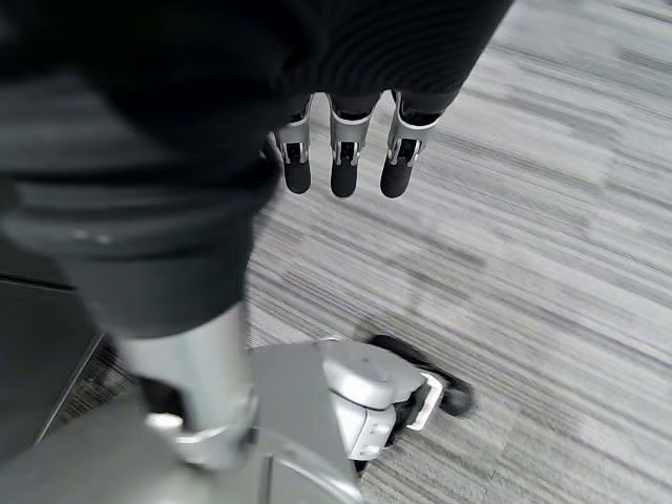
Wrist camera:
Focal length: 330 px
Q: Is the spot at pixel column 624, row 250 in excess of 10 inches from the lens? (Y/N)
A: Y.
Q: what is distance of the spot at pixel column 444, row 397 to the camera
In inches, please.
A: 20.7 inches.
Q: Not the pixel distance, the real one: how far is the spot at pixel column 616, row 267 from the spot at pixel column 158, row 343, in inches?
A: 27.2 inches.
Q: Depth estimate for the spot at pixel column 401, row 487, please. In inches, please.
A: 20.5 inches.
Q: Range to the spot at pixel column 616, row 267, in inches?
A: 20.9 inches.
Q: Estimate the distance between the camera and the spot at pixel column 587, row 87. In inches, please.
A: 23.6 inches.
